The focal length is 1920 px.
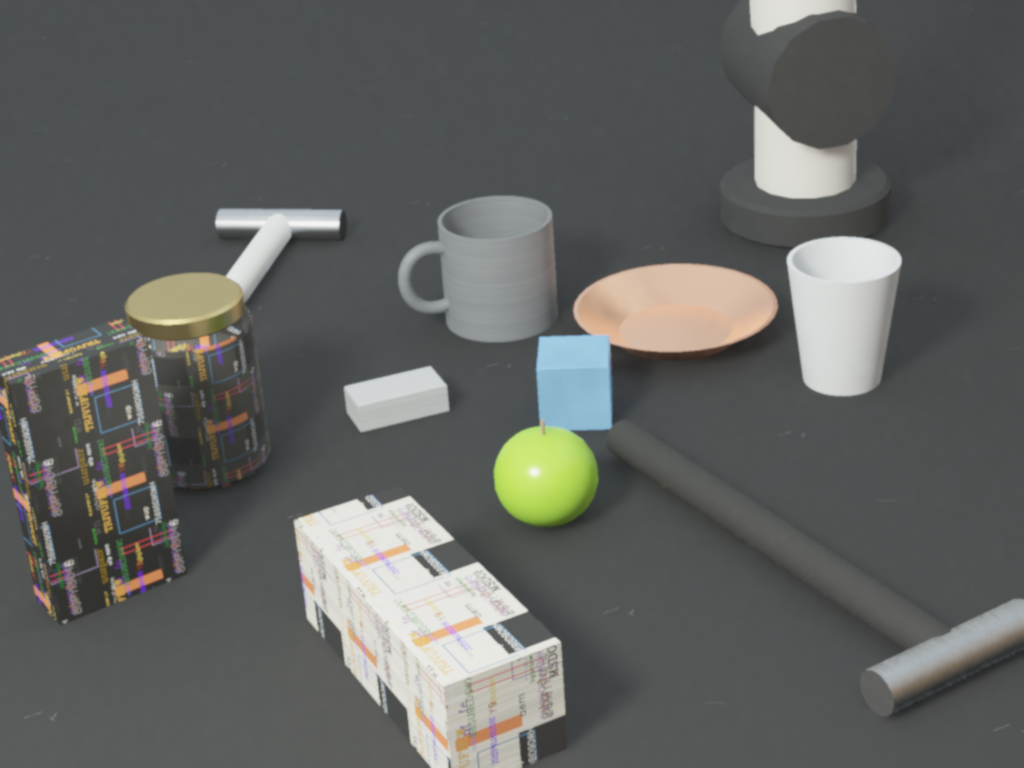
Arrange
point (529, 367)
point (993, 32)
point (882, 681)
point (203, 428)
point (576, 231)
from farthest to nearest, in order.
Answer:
point (993, 32), point (576, 231), point (529, 367), point (203, 428), point (882, 681)

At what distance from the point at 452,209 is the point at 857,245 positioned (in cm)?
31.8

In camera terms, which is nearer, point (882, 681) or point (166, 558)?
point (882, 681)

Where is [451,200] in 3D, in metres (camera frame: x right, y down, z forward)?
(-0.054, -0.165, 1.727)

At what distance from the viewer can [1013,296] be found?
4.857 ft

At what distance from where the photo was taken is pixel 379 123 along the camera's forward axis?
192.0cm

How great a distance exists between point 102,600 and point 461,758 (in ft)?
0.966

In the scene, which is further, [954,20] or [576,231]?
[954,20]

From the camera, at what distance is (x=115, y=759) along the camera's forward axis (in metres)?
1.044

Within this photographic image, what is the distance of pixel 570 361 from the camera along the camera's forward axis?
132.2 centimetres

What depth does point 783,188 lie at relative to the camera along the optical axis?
62.70 inches

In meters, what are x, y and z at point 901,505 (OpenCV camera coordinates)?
(0.248, 0.077, 1.223)

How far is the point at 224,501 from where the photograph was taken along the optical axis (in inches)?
50.43

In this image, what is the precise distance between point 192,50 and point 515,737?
4.426 ft

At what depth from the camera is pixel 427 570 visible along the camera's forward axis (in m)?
1.061

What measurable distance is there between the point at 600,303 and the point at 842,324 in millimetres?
225

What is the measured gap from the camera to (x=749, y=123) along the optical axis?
6.081 feet

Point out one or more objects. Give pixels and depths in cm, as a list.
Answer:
- mug [491, 271]: 144.0 cm
- jar [204, 377]: 125.1 cm
